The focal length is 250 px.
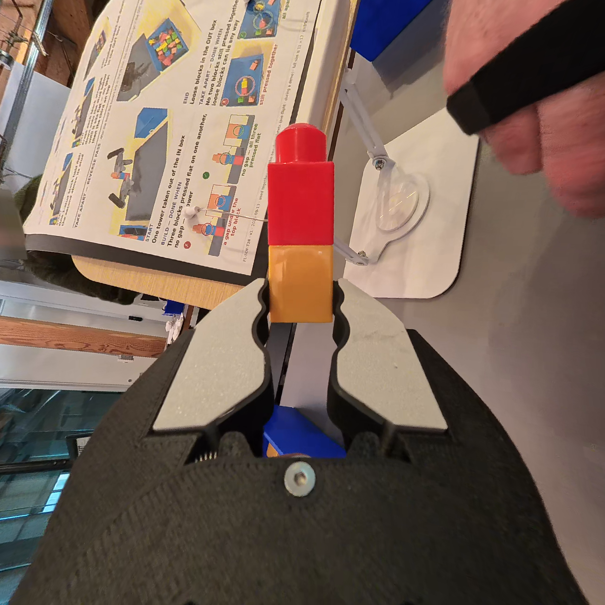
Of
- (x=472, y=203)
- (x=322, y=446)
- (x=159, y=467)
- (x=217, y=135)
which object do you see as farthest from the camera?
(x=322, y=446)

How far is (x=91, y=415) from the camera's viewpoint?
13.417 feet

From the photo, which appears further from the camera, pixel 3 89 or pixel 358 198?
pixel 3 89

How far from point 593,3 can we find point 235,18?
0.277m

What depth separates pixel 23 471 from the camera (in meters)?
1.167

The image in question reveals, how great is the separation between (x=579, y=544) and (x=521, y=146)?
0.226m

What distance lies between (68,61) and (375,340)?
704.9 centimetres

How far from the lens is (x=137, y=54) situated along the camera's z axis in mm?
254

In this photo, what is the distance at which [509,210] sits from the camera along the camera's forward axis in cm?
21.9

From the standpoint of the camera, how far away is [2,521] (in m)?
3.830

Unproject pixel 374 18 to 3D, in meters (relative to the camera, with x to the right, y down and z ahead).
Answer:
(0.109, -0.431, 0.384)

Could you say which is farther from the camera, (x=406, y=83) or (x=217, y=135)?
(x=406, y=83)

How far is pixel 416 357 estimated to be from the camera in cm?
8.1

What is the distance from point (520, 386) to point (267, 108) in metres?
0.297

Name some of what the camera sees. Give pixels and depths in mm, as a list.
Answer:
- orange block (300, 284): 122 mm
- red block (300, 203): 119 mm

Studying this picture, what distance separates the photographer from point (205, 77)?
0.232 metres

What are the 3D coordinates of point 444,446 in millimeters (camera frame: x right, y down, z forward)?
(32, 33, 58)

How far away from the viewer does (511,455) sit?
56 mm
